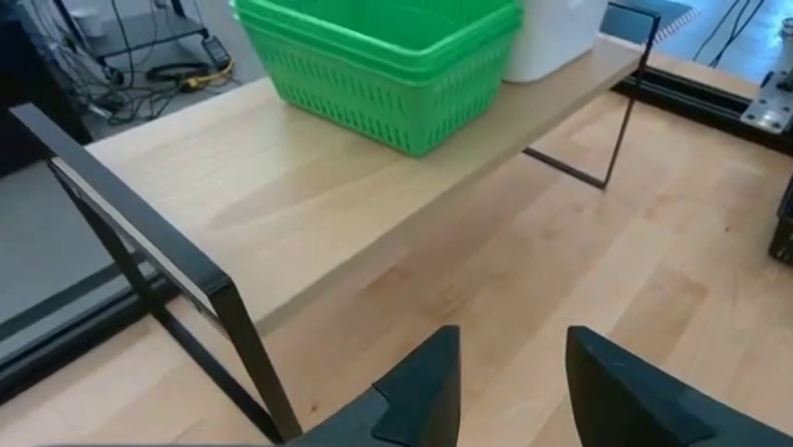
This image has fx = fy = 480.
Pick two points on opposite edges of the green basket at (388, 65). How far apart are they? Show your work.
True size ≈ 15.3 cm
Edge pixels: (271, 77), (500, 77)
Size in the image = 500 − 271 = 229 px
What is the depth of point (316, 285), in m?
0.225
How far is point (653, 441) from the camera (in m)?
0.064
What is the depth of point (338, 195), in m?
0.268
